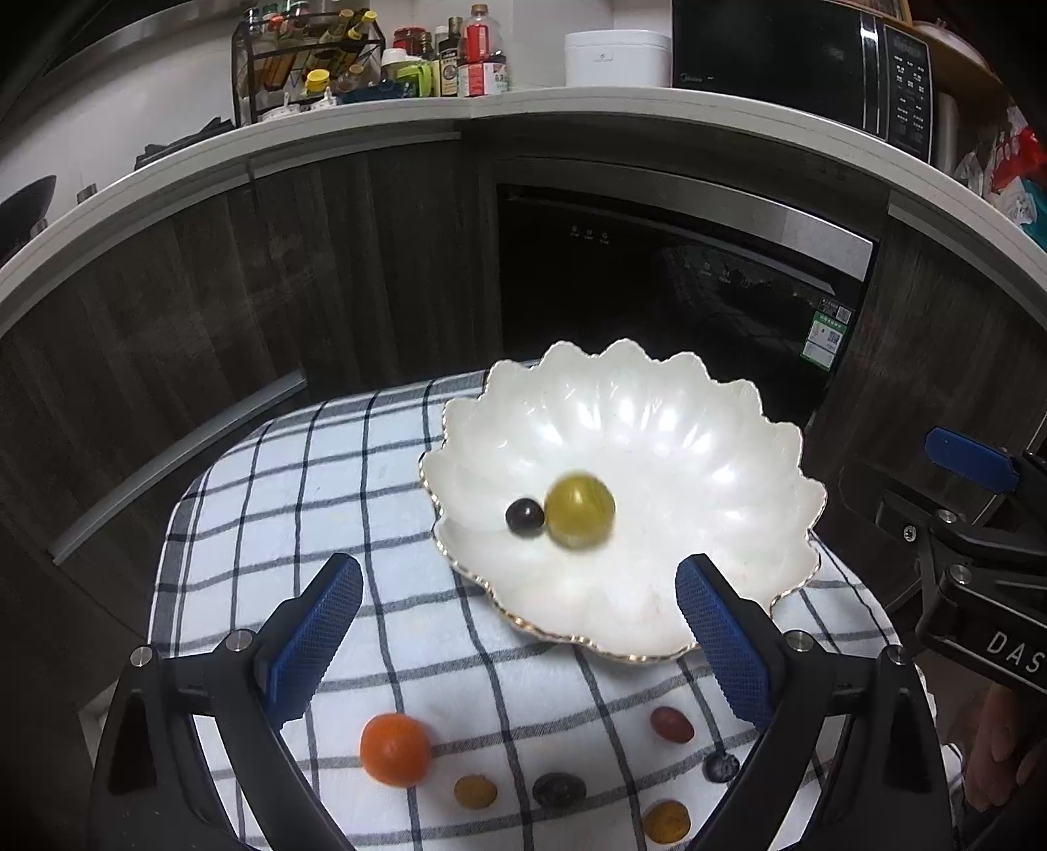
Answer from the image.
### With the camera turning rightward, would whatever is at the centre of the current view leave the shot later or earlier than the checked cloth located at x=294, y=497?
Later.

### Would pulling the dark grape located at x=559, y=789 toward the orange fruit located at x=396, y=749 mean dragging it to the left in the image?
Yes.

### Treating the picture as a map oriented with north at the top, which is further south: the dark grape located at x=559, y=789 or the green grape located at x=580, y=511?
The dark grape.

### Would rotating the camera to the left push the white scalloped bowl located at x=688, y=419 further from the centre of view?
Yes.

